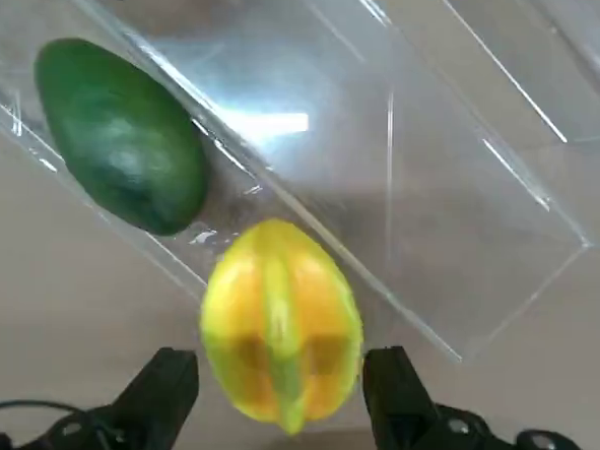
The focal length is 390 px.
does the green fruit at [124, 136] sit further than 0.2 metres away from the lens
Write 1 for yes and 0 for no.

0

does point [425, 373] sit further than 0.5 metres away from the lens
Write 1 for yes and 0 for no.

0

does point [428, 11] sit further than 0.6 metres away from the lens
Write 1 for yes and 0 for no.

0

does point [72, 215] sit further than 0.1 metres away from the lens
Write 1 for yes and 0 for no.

1

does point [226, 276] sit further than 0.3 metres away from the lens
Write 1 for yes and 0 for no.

0

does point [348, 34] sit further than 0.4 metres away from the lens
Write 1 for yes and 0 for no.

0

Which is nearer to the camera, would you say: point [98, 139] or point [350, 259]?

point [98, 139]

